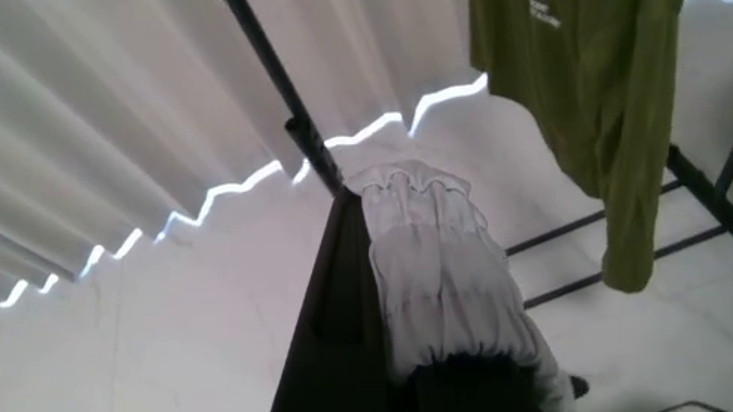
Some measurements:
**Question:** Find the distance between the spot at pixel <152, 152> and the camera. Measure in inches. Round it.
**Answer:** 56 in

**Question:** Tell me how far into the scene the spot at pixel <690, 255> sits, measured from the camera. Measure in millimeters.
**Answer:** 1115 mm

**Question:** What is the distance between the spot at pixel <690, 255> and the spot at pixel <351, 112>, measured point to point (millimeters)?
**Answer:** 969 mm

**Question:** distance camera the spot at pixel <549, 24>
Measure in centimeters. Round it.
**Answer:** 60 cm

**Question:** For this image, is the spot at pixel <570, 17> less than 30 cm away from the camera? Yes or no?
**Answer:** no

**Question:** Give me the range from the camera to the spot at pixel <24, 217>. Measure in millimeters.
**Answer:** 1435 mm

